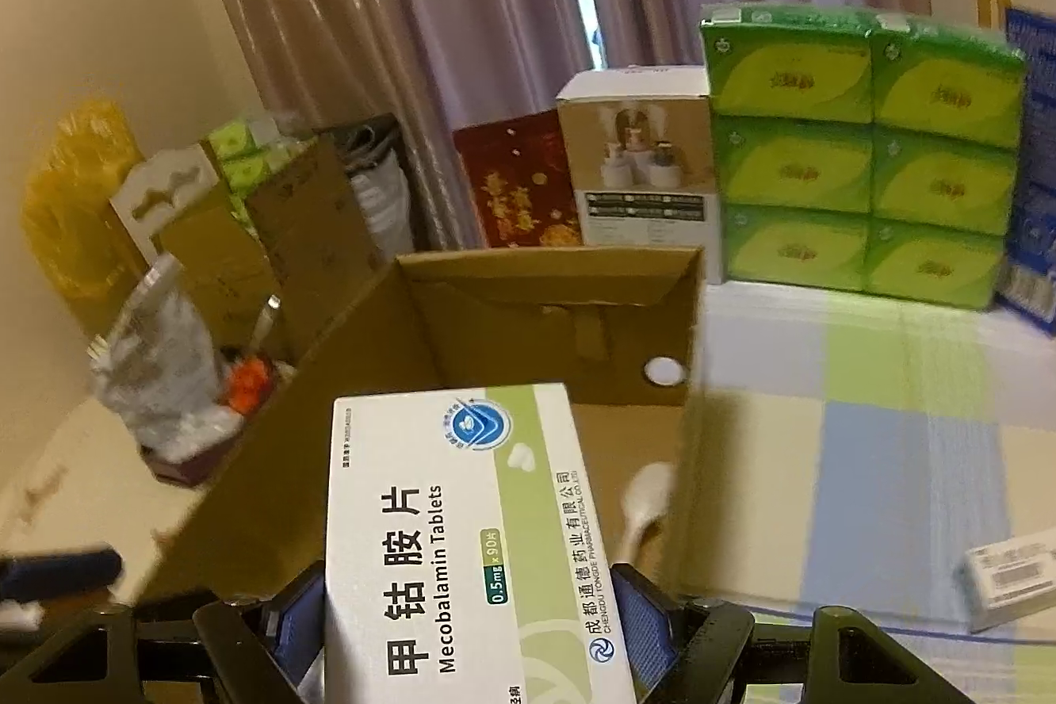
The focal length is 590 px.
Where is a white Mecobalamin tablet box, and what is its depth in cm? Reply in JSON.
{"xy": [468, 518], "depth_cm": 13.3}
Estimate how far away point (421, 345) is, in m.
0.432
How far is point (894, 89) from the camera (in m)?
0.291
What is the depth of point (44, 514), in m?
1.015
